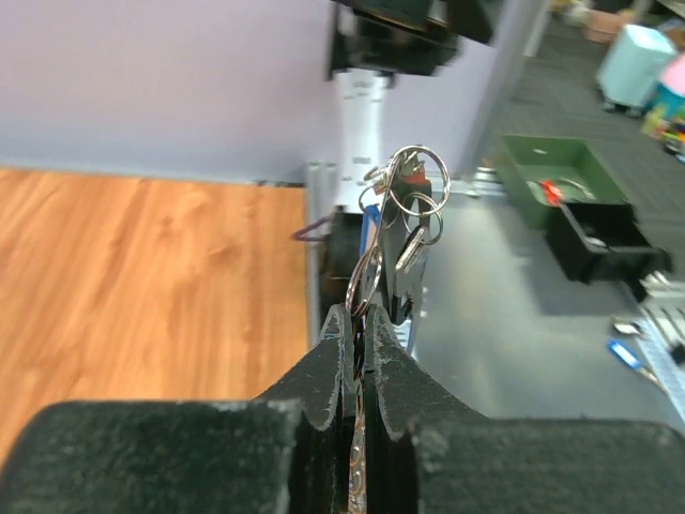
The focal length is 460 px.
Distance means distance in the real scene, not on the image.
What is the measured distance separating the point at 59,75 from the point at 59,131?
97 millimetres

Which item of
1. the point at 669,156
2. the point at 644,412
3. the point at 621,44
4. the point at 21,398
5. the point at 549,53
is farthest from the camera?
the point at 549,53

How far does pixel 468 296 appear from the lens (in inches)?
25.99

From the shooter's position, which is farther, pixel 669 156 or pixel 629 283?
pixel 669 156

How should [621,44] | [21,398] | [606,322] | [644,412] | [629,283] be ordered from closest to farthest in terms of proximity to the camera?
[21,398], [644,412], [606,322], [629,283], [621,44]

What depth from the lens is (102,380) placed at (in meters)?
0.505

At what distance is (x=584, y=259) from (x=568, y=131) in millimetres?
2656

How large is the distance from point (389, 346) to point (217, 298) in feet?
1.716

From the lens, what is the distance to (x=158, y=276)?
0.612 metres

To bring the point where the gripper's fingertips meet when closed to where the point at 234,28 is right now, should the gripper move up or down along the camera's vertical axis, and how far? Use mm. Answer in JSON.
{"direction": "up", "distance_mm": 341}

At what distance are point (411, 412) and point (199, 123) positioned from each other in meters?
0.768

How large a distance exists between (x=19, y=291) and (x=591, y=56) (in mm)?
4698

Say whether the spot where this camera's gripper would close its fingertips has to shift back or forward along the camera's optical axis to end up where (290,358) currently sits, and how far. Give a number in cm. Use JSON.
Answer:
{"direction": "forward", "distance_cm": 40.5}

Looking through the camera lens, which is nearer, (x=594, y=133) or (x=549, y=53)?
(x=594, y=133)

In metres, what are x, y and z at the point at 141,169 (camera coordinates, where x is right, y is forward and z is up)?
(-0.345, 0.813, 0.150)

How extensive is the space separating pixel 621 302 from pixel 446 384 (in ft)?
1.126

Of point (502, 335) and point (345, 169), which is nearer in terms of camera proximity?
point (345, 169)

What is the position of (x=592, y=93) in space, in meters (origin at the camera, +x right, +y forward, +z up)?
(1.907, 3.434, 1.244)

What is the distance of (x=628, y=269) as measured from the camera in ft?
2.272

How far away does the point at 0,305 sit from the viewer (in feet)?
1.814

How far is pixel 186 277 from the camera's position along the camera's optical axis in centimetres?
61.8

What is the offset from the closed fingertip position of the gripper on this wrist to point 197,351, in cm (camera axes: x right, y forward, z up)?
(-17.3, 39.4, -9.1)

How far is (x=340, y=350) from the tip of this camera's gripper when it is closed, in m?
0.045

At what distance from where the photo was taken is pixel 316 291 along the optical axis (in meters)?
0.629

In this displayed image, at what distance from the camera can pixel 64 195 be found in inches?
27.41

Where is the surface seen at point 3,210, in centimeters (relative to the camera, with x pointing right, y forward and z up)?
(-47.0, 65.9, 6.4)

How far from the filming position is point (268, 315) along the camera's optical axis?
0.592m
